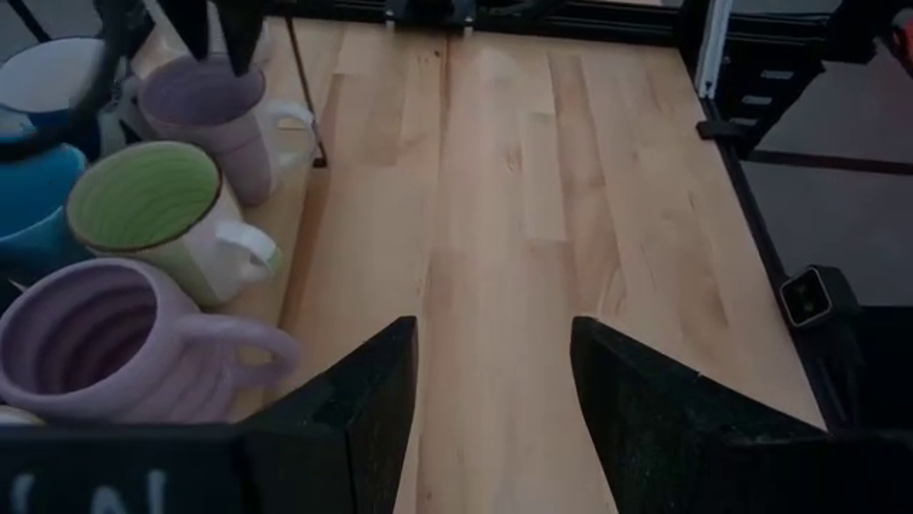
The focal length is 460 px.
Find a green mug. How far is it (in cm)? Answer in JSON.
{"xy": [153, 213], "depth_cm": 30.5}
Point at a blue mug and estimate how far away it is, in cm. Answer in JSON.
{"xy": [46, 73], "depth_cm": 32.4}
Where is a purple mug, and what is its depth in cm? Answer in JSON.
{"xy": [93, 364], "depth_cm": 27.1}
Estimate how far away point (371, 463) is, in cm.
6.9
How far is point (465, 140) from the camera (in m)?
0.535
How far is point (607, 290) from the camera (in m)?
0.441
